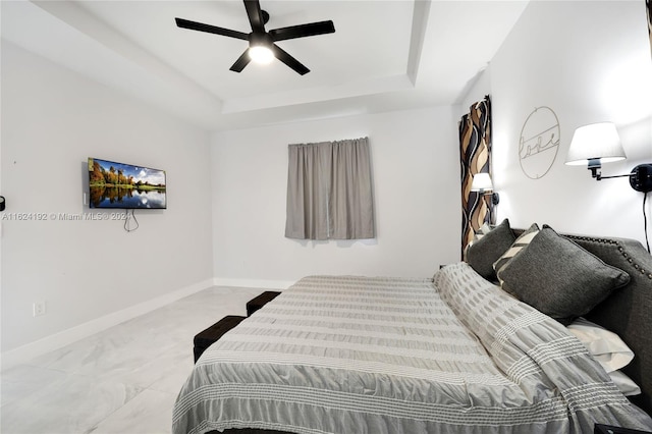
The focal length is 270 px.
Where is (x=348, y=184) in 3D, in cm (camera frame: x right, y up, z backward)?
(35, 49, -406)

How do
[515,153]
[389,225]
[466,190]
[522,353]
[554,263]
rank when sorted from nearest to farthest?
1. [522,353]
2. [554,263]
3. [515,153]
4. [466,190]
5. [389,225]

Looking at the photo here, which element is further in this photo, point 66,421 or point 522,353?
point 66,421

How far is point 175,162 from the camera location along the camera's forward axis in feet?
12.9

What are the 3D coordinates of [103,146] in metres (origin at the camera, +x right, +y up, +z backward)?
(-2.44, 0.78, -2.94)

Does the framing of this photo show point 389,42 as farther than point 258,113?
No

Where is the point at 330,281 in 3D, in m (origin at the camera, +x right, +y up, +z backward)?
(0.04, -0.56, -2.32)

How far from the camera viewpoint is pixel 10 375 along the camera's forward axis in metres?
2.01

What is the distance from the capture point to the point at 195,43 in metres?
2.55

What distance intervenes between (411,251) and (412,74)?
2.32m

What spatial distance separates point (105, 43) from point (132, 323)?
9.10ft

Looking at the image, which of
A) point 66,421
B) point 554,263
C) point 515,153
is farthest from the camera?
point 515,153

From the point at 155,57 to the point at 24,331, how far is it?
2778 millimetres

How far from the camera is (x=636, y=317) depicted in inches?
37.2

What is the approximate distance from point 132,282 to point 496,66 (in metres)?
4.53

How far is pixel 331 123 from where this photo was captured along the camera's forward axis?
4172 mm

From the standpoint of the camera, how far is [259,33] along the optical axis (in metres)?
2.01

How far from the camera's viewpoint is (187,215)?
4172 mm

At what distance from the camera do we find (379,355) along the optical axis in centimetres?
111

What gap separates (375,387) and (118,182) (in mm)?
3369

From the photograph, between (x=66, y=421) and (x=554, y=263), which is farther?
(x=66, y=421)

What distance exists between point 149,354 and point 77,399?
22.5 inches

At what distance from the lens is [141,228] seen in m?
3.38
